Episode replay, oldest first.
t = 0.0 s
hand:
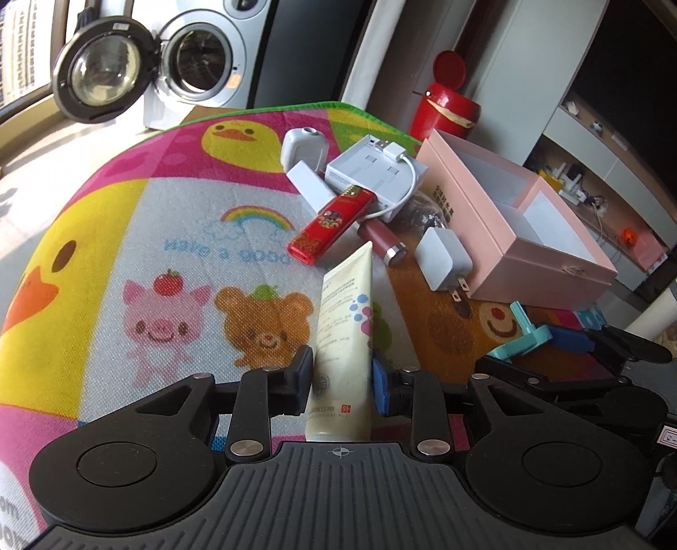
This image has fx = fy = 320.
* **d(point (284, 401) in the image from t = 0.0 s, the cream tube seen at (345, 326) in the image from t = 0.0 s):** 53 millimeters
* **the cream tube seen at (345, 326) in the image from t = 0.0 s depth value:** 142 millimeters
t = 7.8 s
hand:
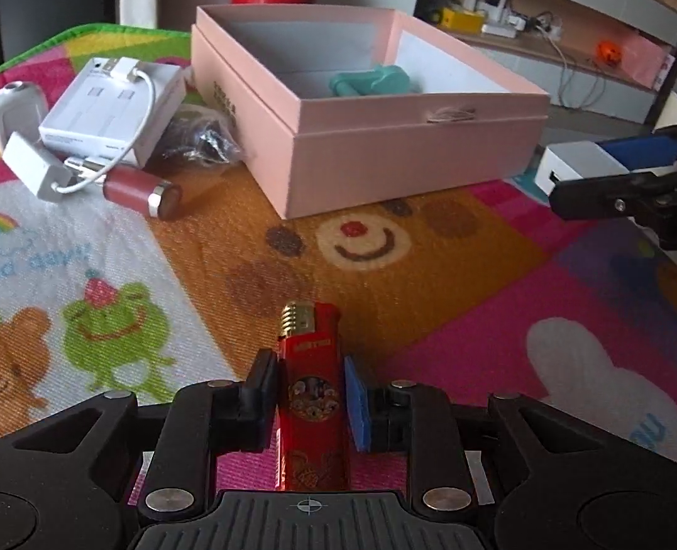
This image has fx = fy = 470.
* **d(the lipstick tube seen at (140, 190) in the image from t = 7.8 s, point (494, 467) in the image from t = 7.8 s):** 201 millimeters
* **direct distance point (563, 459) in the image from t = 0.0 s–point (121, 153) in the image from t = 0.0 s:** 402 millimeters
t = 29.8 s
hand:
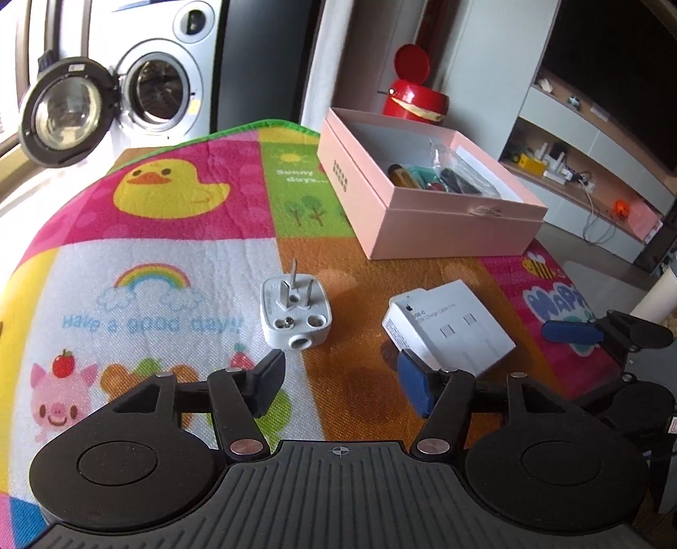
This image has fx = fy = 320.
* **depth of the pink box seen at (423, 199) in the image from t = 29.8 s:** 228 millimeters
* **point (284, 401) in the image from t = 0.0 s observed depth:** 97 millimeters
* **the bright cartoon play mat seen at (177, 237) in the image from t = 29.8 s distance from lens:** 228 millimeters
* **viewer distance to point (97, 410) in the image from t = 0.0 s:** 110 millimeters
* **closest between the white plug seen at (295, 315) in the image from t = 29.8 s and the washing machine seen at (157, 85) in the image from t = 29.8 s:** The white plug
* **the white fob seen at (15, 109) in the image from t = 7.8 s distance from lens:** 227 millimeters
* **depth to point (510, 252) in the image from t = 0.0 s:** 210 millimeters
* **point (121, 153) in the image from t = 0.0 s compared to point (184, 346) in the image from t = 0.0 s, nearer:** Point (184, 346) in the image from t = 0.0 s
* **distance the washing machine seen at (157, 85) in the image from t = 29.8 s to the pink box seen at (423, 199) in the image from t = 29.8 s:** 1589 millimeters
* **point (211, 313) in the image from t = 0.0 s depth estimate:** 167 millimeters
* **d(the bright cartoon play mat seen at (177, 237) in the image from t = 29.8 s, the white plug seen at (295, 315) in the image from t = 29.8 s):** 126 millimeters
